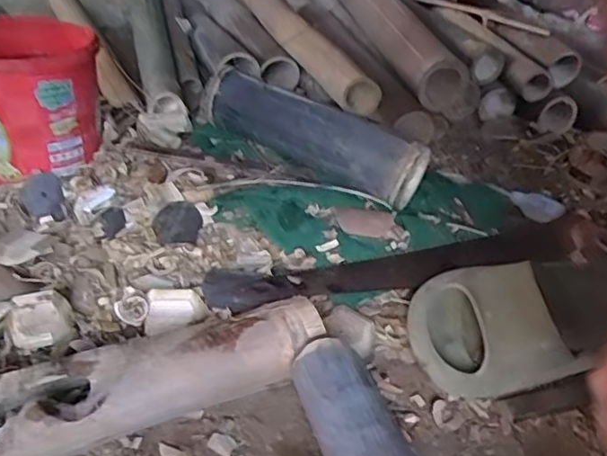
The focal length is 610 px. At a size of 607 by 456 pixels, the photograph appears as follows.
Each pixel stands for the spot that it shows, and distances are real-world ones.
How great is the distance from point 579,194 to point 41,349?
667mm

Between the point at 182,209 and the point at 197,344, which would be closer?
the point at 197,344

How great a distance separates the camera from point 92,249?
0.564 meters

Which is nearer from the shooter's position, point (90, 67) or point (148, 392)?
point (148, 392)

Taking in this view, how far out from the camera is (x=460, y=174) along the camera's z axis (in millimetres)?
807

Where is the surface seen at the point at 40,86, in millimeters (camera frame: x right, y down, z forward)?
(-250, -134, 574)

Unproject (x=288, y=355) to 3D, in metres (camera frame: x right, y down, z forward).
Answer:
(-0.011, 0.098, 0.464)

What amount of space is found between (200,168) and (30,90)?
184mm

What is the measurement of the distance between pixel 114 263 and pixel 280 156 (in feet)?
0.813

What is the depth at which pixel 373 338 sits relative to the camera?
530 millimetres

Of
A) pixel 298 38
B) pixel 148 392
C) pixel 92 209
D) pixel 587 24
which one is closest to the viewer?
pixel 148 392

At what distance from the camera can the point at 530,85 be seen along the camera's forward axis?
875 mm

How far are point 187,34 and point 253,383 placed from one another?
26.01 inches

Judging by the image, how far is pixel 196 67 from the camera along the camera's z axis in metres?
0.899

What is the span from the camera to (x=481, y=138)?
0.891 meters

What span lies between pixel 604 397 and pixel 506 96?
72.3cm

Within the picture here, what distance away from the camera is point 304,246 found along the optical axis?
0.589 meters

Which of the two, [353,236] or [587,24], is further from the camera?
[587,24]

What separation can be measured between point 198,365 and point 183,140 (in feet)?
1.187

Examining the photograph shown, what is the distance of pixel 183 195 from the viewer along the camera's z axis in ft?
2.057

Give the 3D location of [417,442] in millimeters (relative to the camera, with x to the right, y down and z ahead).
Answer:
(85, 160, 453)

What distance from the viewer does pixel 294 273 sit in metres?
0.553

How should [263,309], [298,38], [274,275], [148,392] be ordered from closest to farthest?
[148,392], [263,309], [274,275], [298,38]
